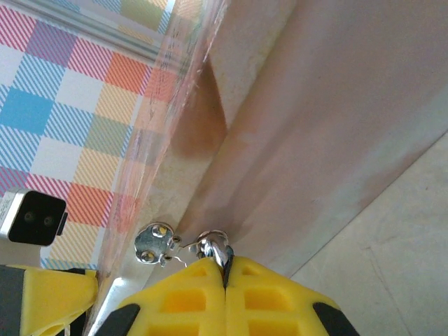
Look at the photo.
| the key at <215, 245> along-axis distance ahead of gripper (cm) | 0.6 |
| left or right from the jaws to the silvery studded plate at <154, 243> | left |
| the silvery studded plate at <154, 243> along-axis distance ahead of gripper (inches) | 0.4 |
